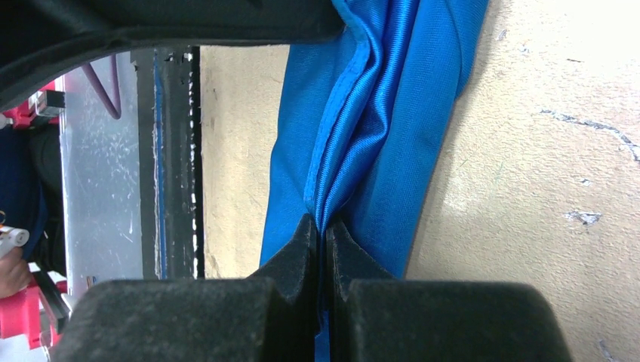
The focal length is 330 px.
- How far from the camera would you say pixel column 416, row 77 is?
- Around 11.2 cm
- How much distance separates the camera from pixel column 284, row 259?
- Around 9.1 cm
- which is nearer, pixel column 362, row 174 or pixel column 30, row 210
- Pixel column 362, row 174
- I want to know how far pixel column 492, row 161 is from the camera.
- Around 10.7 cm
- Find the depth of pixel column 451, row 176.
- Around 11.6 cm
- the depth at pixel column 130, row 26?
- Around 8.5 cm
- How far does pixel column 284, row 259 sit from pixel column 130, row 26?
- Around 7.4 cm
